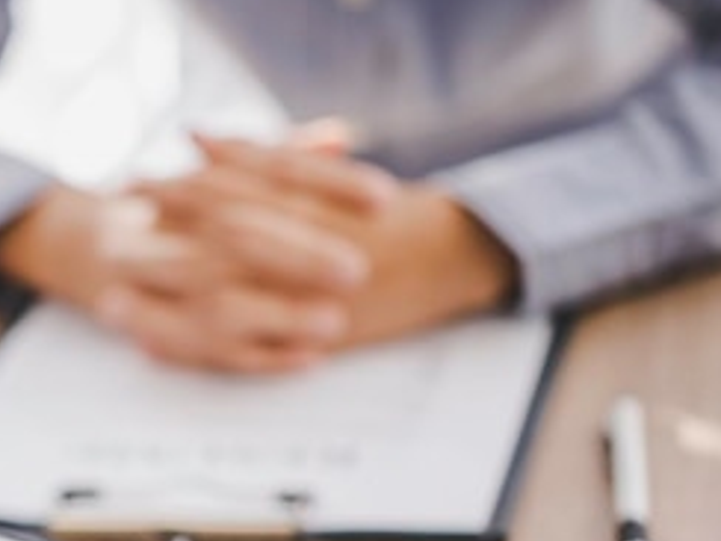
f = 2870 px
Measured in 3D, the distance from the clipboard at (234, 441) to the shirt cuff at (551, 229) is 15.7 cm.
